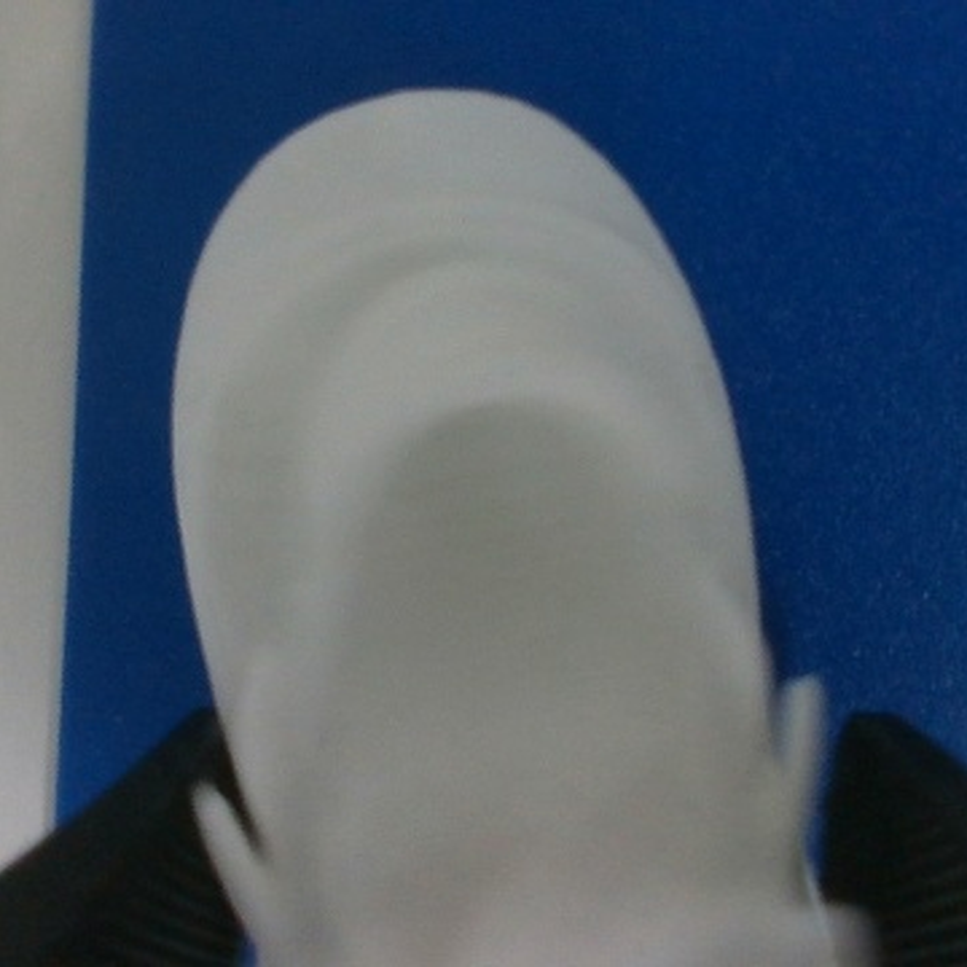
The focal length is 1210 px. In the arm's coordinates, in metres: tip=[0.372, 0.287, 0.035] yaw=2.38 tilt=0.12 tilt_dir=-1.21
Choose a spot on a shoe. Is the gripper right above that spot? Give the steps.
Shoe: at (471, 541)
Where the gripper would land: (539, 791)
Gap right in the picture ~ -0.008 m
Gap up in the picture ~ 0.023 m
Picture right, in the arm's axes = (cos(yaw), sin(yaw)) = (cos(2.38), sin(2.38)) = (-0.724, 0.690)
Picture up, in the arm's axes = (-sin(yaw), cos(yaw)) = (-0.690, -0.724)
Move = gap right * picture right + gap up * picture up = -0.008 * (-0.724, 0.690) + 0.023 * (-0.690, -0.724) = (-0.010, -0.022) m
Target = tip + move = (0.372, 0.287) + (-0.010, -0.022) = (0.362, 0.265) m
Length of the move = sqrt((-0.010)**2 + (-0.022)**2) = 0.024 m
Lined up (within 0.02 m)? 0.024 >= 0.02, so no
